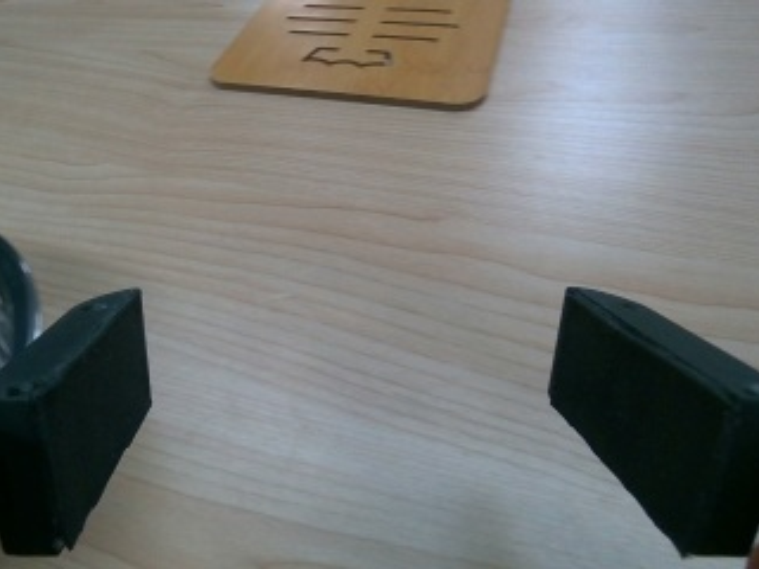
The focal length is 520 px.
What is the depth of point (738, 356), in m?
0.15
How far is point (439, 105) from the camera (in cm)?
23.1
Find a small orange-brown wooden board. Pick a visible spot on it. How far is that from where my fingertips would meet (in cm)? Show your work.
Where the fingertips would meet: at (348, 314), depth ≈ 11.2 cm
Small orange-brown wooden board: at (404, 53), depth ≈ 25.8 cm
Ahead = object depth - fingertip depth = 25.8 - 11.2 = 14.6 cm
Right of the fingertips ≈ 4.0 cm
Down from the fingertips ≈ -12.2 cm
Distance = √(ahead² + right² + down²) = √(14.6² + 4.0² + (-12.2)²) = 19.4 cm
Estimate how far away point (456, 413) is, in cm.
14.7
